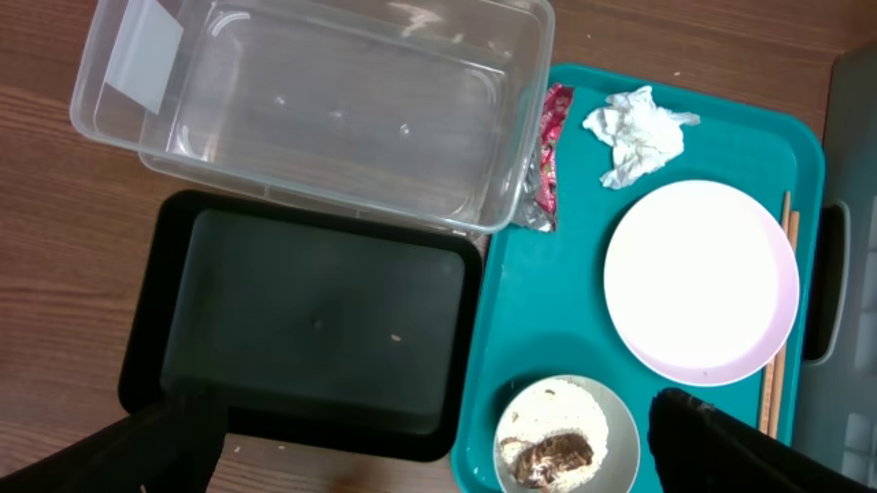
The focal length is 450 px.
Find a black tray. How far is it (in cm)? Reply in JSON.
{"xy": [306, 307], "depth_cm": 39.7}
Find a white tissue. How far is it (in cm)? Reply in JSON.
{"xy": [635, 125], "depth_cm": 40.2}
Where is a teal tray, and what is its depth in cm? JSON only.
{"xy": [546, 334], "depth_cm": 41.1}
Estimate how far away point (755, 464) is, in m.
0.065
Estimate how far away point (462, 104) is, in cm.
42.2
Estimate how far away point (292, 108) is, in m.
0.411
